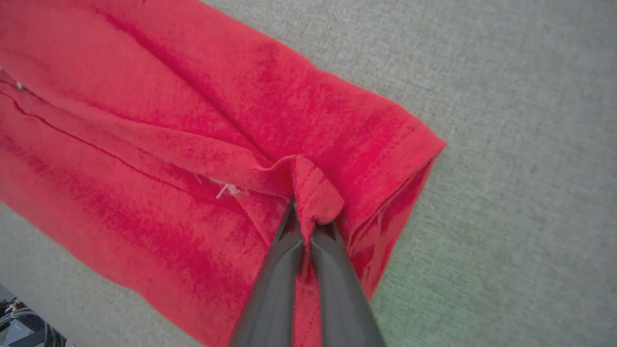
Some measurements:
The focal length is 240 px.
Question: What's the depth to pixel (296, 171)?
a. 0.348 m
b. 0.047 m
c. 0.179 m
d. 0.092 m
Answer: d.

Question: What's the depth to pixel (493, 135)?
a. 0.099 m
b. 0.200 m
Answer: a.

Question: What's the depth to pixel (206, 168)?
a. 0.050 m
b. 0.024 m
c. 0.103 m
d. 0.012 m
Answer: c.

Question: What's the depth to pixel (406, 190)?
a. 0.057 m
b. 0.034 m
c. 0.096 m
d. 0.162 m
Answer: c.

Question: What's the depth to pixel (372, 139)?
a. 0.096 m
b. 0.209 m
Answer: a.

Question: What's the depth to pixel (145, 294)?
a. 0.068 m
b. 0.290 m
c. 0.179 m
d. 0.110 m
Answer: d.

